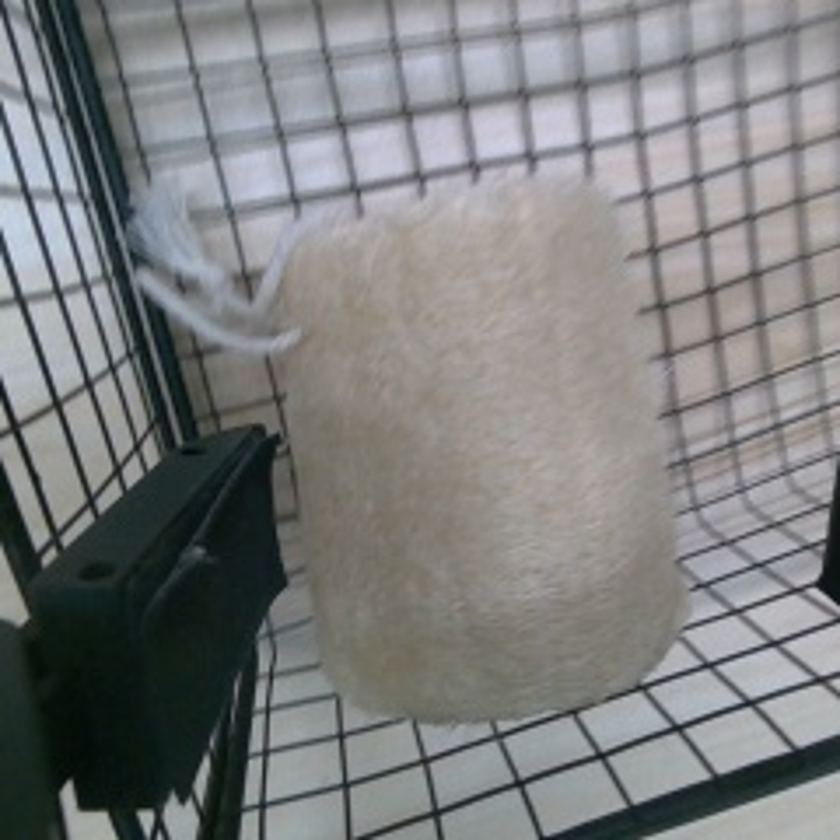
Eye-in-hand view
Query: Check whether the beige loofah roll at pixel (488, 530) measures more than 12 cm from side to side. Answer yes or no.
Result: No.
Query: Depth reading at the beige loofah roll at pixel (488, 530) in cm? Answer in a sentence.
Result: It's about 10.8 cm away.
